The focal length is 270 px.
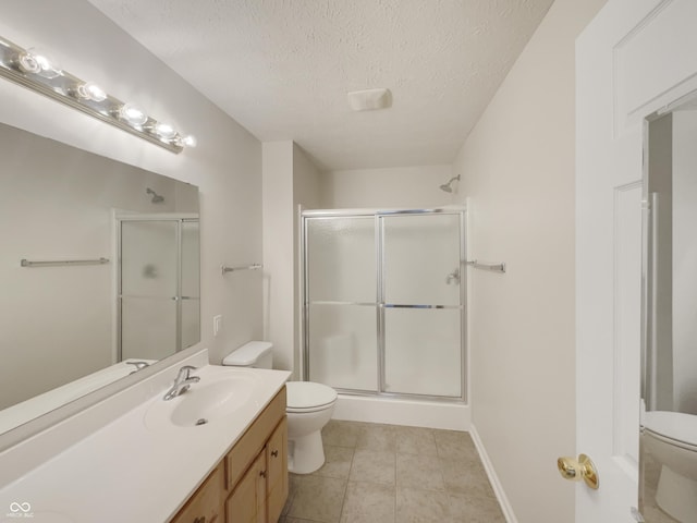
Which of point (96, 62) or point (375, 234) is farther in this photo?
point (375, 234)

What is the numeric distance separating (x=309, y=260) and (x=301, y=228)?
0.32 m

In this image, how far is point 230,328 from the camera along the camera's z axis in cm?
183

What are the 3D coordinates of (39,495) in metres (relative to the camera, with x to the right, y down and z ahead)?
(-0.84, 0.63, 0.72)

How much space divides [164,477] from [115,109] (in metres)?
1.35

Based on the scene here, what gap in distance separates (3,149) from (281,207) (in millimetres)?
1565

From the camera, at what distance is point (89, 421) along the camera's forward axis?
973 mm

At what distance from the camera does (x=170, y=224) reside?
136cm

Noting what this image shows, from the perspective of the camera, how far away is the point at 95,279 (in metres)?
1.02

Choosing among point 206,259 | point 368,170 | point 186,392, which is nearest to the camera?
point 186,392

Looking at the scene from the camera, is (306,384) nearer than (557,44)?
No

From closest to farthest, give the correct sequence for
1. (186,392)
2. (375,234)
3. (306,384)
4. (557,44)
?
(557,44) < (186,392) < (306,384) < (375,234)

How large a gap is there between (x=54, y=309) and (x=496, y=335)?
81.0 inches

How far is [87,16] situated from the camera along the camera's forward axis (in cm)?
101

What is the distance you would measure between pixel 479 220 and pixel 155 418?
2162mm

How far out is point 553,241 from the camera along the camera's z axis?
3.32 feet

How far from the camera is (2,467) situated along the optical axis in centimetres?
76

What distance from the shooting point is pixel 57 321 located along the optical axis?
92 centimetres

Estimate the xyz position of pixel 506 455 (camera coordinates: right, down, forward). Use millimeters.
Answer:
(873, 1071, 1470)

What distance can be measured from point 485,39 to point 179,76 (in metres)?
1.54

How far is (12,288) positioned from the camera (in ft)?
2.65

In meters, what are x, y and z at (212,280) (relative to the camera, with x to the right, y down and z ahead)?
(-0.85, 0.12, 1.67)

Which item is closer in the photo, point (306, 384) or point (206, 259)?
point (206, 259)
